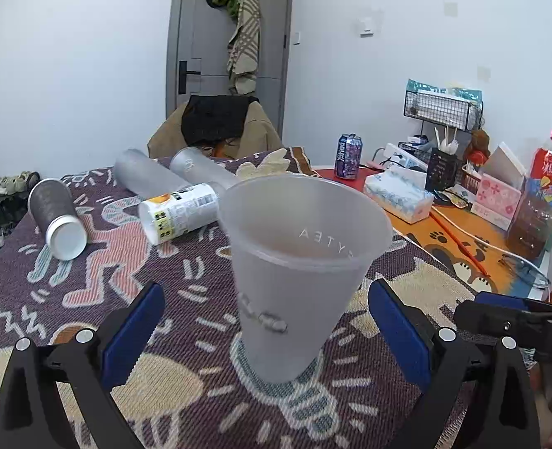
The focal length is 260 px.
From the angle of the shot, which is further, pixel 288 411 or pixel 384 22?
pixel 384 22

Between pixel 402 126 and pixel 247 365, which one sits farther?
pixel 402 126

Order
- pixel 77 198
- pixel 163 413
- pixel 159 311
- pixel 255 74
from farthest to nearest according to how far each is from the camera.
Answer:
1. pixel 255 74
2. pixel 77 198
3. pixel 163 413
4. pixel 159 311

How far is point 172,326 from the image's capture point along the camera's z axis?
22.1cm

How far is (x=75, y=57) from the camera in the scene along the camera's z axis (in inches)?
39.03

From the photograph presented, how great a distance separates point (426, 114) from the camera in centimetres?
68.6

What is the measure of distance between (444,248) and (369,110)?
37.81 inches

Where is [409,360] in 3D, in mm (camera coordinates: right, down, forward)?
(47, 49, 72)

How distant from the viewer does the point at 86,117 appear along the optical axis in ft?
4.082

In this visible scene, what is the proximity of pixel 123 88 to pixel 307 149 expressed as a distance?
1.340 metres

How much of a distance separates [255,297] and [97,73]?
1.838 metres

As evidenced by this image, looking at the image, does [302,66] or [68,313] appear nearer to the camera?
[68,313]

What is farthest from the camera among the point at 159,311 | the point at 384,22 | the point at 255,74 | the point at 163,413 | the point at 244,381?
the point at 255,74

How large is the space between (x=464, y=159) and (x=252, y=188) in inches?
32.48

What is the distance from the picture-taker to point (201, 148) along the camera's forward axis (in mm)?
1040

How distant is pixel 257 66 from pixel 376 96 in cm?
87.1

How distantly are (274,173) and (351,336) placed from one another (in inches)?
17.60

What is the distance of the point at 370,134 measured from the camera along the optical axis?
1.154m

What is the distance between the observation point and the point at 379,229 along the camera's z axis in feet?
0.432

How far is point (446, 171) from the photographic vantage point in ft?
2.057

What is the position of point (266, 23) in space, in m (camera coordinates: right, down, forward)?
(-0.054, -1.466, 1.446)

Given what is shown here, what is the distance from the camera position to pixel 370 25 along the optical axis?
92.1 centimetres

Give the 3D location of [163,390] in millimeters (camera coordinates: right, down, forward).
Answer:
(-90, 137, 161)
